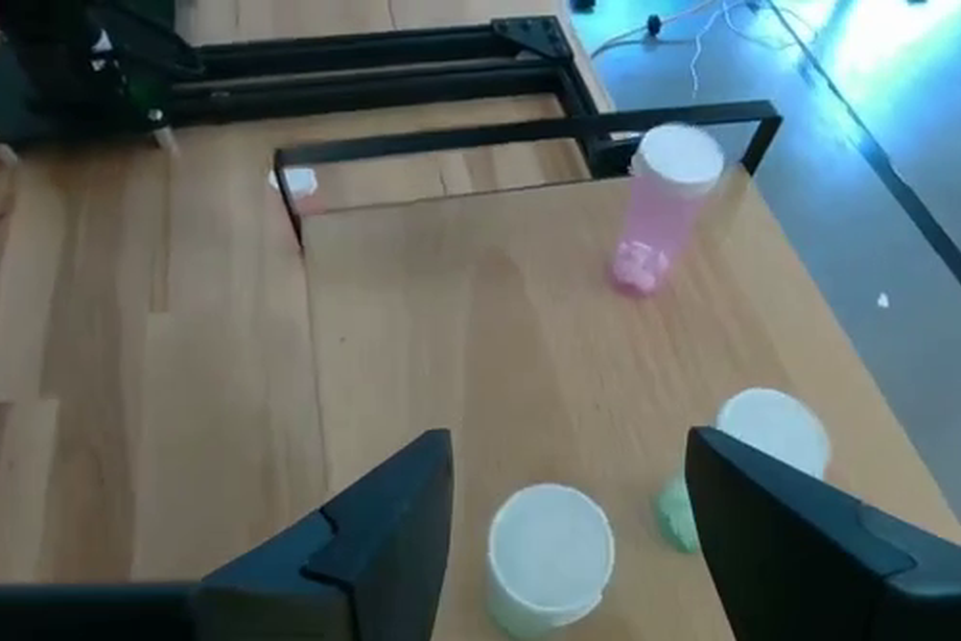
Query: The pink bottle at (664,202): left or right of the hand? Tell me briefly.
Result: Right, as far as I can tell.
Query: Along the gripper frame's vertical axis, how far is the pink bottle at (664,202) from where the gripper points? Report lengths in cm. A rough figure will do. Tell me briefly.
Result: Target offset 3cm up.
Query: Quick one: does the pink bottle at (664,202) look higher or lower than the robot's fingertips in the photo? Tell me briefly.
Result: The pink bottle at (664,202) is higher in the photo.
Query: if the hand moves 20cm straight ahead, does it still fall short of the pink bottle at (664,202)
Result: No.
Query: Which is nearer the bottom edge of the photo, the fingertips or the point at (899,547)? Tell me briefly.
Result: The point at (899,547) is closer to the bottom edge than the fingertips.
